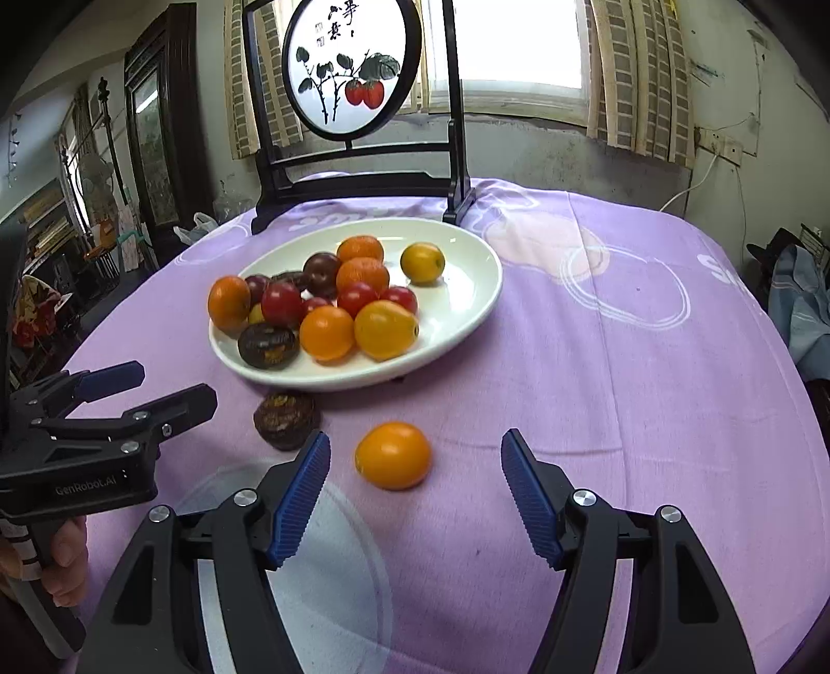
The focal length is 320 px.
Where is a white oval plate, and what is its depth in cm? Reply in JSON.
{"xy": [467, 260], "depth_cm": 28.7}
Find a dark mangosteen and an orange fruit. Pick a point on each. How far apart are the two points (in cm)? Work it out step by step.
Dark mangosteen: at (286, 418), depth ~ 17.0 cm
Orange fruit: at (393, 455), depth ~ 14.6 cm
Gap in the image plane ~ 6.4 cm
Depth gap = 17.0 - 14.6 = 2.4 cm
Total distance = sqrt(gap in the image plane**2 + depth gap**2) = sqrt(6.4**2 + 2.4**2) = 6.8 cm
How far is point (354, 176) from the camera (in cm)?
44.9
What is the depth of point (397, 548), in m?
0.14
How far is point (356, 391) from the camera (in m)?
0.21
